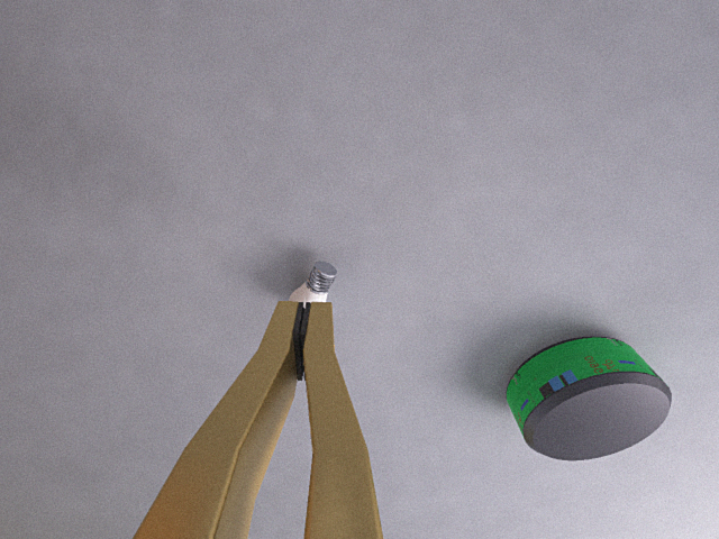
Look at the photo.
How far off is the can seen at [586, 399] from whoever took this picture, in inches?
Its depth is about 7.5 inches.

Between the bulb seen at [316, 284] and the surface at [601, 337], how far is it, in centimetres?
Roughly 17.4 centimetres.

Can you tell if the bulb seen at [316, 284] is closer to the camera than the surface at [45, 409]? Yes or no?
yes

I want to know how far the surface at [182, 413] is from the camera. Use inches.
It's about 9.4 inches away.

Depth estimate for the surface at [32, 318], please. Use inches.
I'd say 7.4 inches.

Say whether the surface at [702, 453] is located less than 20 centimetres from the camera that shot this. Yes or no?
no

